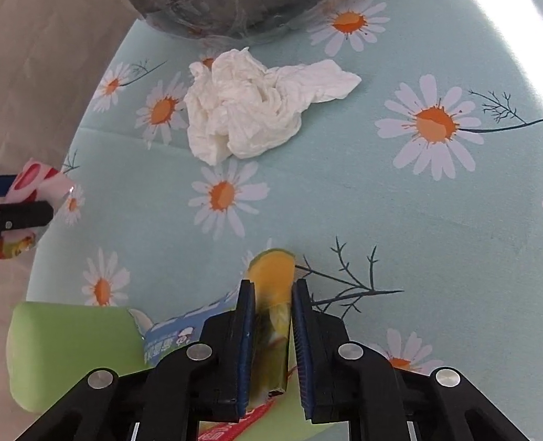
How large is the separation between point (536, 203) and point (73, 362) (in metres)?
0.251

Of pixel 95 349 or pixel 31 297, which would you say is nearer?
pixel 95 349

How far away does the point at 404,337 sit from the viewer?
0.460 feet

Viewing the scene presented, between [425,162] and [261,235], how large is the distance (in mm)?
98

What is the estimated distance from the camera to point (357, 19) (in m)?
0.187

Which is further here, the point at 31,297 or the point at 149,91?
the point at 31,297

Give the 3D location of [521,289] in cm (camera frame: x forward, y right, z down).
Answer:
(11.9, 12.1, 3.4)

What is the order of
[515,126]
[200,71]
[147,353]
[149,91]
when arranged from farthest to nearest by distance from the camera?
[149,91], [200,71], [147,353], [515,126]

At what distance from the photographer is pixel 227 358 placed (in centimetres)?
8.2

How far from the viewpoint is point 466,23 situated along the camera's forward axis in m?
0.152

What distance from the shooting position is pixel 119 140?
260 mm

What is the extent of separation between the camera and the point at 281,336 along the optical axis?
0.364 feet

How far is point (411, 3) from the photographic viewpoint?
0.171 meters

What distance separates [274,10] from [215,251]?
0.507 feet

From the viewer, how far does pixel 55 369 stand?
0.123 meters

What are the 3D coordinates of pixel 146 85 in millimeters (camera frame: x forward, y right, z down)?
(263, -115, -124)

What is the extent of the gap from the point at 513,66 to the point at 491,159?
0.068 meters

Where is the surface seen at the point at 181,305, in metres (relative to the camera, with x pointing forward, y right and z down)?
(0.196, -0.057, 0.055)

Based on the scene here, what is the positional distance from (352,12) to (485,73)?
0.103 meters

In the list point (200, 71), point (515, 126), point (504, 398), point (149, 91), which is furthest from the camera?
point (149, 91)

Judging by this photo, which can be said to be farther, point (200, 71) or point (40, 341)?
point (200, 71)

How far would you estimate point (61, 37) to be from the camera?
15.47 inches
